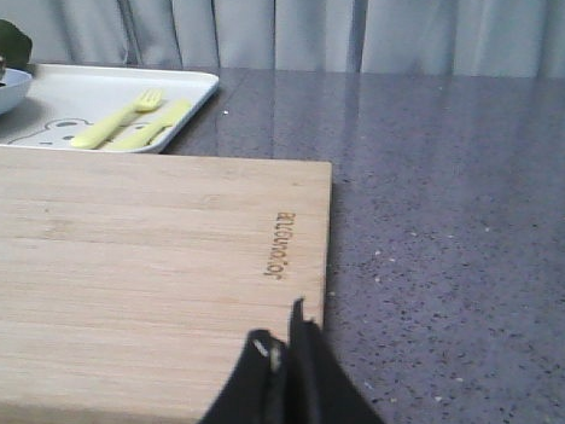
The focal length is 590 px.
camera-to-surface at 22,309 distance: 9.8 inches
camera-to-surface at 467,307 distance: 11.2 inches
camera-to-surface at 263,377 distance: 3.6 inches
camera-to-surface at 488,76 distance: 28.6 inches
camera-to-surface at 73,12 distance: 29.7 inches
